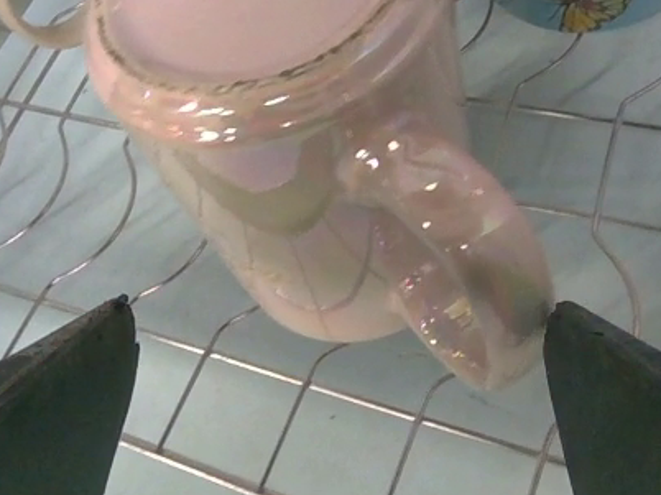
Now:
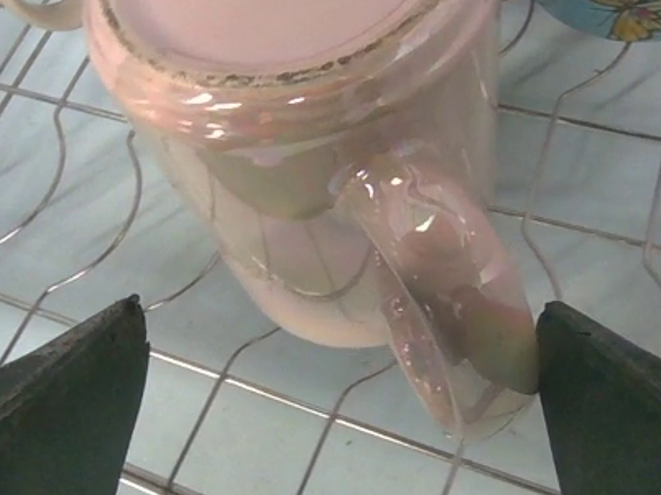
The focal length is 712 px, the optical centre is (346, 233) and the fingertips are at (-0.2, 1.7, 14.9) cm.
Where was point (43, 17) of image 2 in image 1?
[48, 37]
